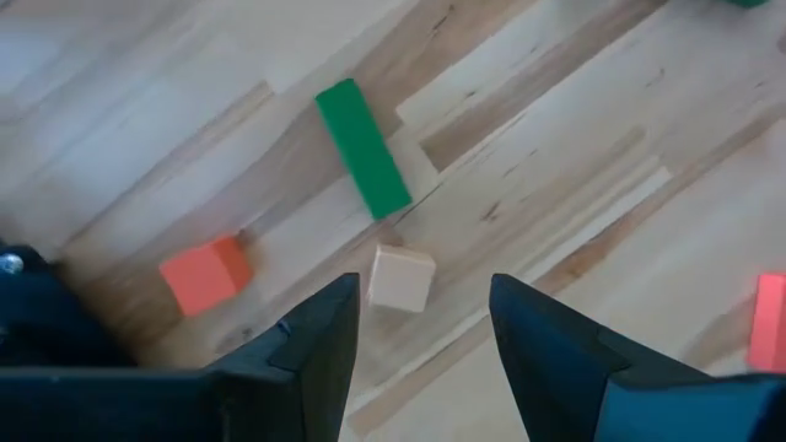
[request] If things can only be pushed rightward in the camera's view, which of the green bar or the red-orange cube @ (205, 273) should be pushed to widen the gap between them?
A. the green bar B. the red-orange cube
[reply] A. the green bar
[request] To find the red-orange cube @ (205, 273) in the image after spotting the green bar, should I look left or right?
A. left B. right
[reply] A. left
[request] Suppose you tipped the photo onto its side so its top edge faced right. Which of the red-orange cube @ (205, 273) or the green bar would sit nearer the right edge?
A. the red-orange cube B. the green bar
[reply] B. the green bar
